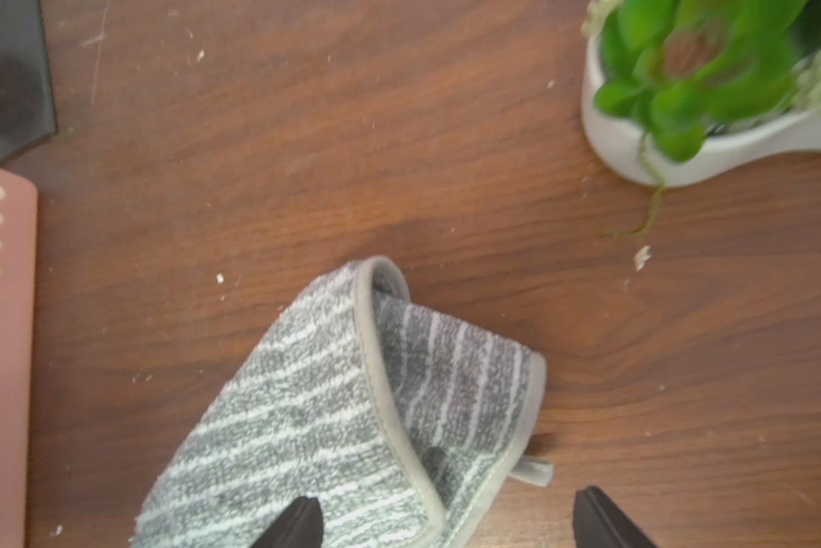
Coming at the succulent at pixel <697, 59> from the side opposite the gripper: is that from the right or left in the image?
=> Right.
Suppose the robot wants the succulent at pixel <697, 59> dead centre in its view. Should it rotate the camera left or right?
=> Right.
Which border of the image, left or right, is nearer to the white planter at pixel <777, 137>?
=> Right.
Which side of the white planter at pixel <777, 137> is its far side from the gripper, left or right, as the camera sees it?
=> Right.
